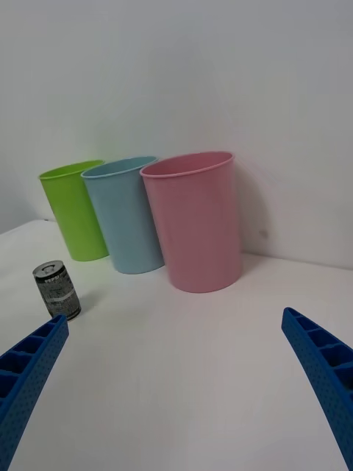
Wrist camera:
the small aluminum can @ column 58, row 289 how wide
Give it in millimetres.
57 millimetres
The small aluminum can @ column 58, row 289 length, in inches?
4.4 inches
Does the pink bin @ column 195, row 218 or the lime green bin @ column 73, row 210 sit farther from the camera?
the lime green bin
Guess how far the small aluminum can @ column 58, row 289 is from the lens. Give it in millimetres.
495 millimetres
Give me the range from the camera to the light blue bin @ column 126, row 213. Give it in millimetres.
568 millimetres
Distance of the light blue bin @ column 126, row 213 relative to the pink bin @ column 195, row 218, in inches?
6.6 inches
